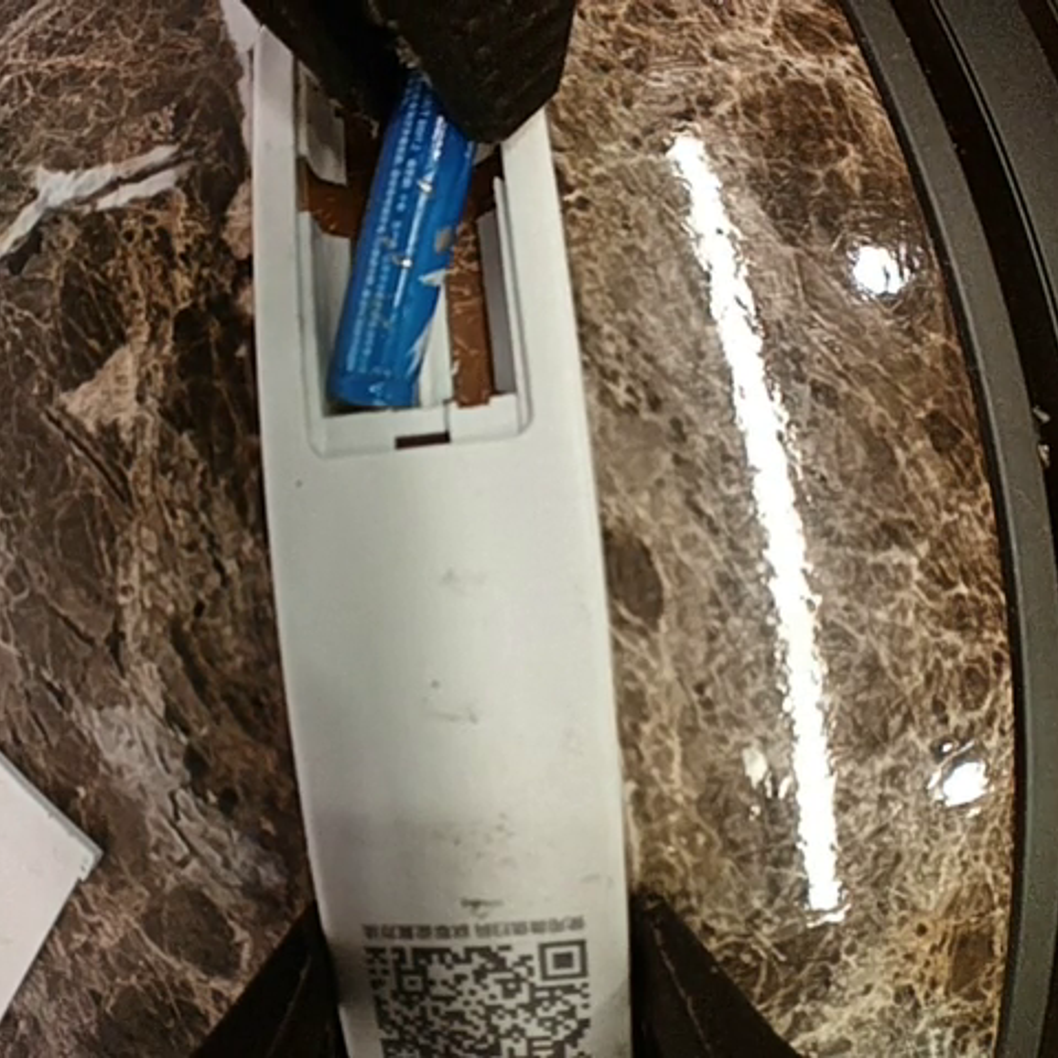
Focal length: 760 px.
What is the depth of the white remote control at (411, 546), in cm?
7.9
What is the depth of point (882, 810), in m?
0.09
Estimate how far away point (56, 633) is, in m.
0.10
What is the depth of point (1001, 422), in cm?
8.9
